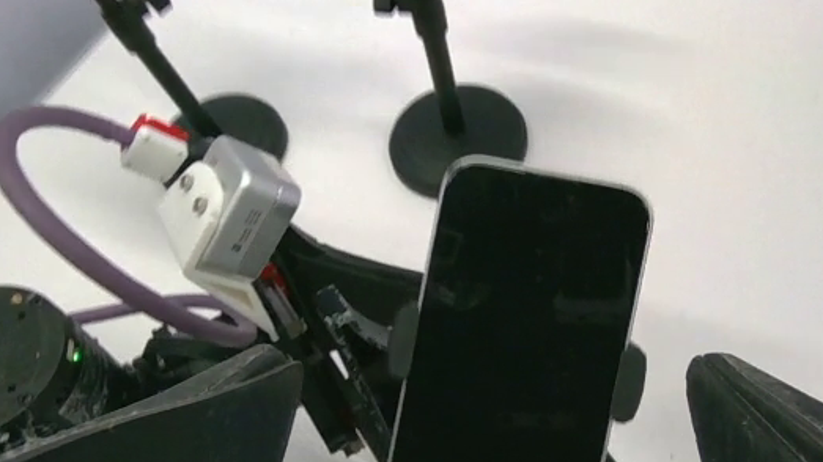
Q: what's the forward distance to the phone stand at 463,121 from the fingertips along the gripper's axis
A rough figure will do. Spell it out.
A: thirty-six centimetres
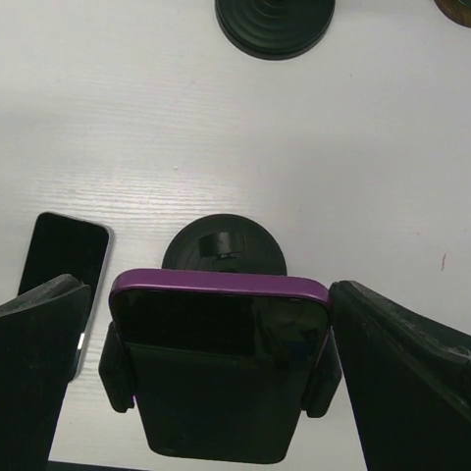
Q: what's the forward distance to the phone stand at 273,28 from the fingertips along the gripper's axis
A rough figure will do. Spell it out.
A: thirty-one centimetres
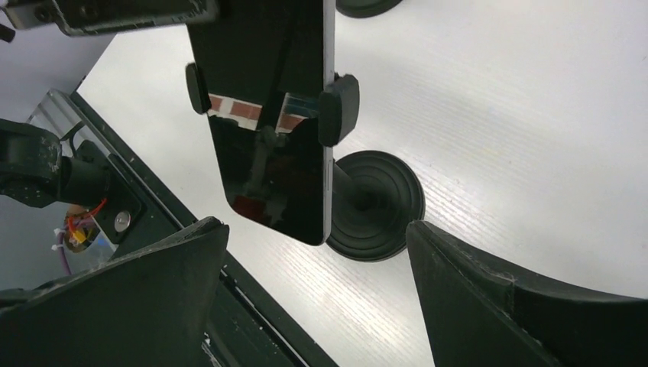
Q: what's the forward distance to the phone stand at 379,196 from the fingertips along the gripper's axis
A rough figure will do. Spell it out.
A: eleven centimetres
